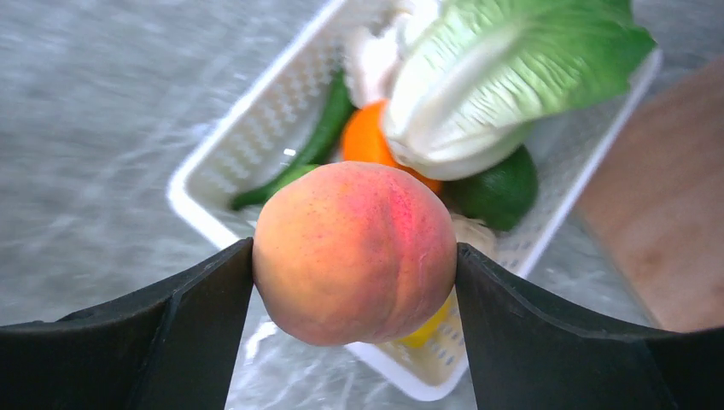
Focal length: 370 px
- Which of these is closer to the viewer: the white basket at pixel <222, 137> or the lettuce at pixel <511, 68>?
- The lettuce
- how far the surface at <526, 339> from the lettuce at pixel <511, 68>
- 16.2cm
- is the camera less than 10cm away from the dark green vegetable at pixel <499, 193>
Return a boolean.
- False
- How much extra depth does the surface at <277, 154> have over the surface at <360, 220>?
- 19.1cm
- Depth reading at the surface at <56, 67>?
- 32.5cm
- Judging by depth only, is the surface at <526, 339> nearer to the viewer than the surface at <696, 303>? Return a boolean.
- True
- what depth is the surface at <61, 77> at
- 32.3cm
- Determine whether the surface at <190, 108> is located at a distance greater than 20cm from the camera. Return a boolean.
- True
